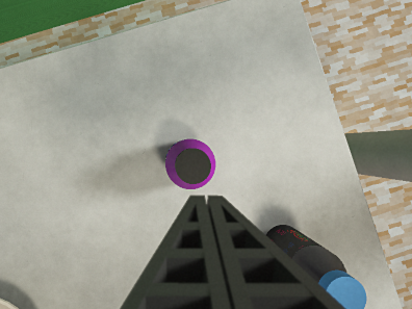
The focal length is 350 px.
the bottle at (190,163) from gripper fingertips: 19.4 cm
